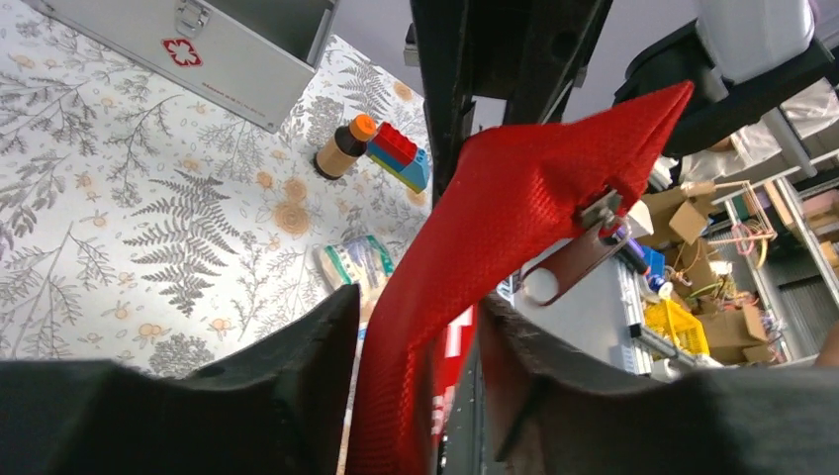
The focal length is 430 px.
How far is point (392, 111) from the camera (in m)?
0.719
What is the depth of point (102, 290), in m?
0.363
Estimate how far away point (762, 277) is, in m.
3.415
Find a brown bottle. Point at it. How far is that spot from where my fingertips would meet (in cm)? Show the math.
Where the fingertips would meet: pixel (415, 295), depth ≈ 14.9 cm
Brown bottle: pixel (344, 147), depth ≈ 52.6 cm
Forward = object depth − fingertip depth = 52.6 − 14.9 = 37.7 cm
Right of the fingertips ≈ -9.3 cm
Down from the fingertips ≈ -13.5 cm
Distance = √(forward² + right² + down²) = √(37.7² + (-9.3)² + (-13.5)²) = 41.1 cm
